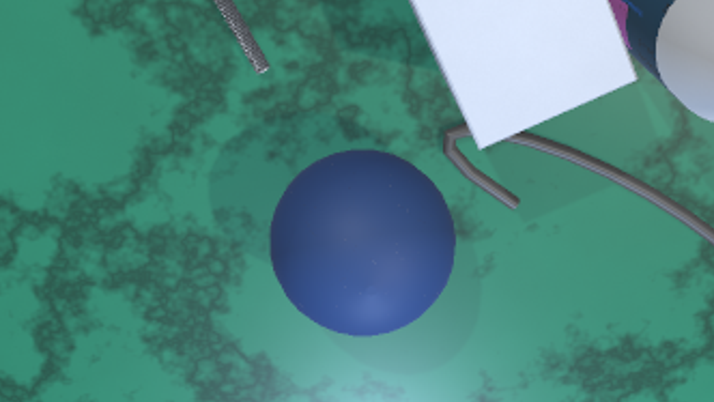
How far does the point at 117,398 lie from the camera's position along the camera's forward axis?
43.1 centimetres

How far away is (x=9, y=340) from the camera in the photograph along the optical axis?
414 millimetres

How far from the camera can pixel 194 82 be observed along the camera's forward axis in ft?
1.223

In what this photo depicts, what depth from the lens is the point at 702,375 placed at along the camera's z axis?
45.0cm

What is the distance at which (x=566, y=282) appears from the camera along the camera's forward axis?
16.71 inches

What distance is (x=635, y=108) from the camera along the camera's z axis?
15.48 inches

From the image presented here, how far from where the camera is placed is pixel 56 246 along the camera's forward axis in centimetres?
39.7

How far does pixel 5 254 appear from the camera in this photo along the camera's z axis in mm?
397
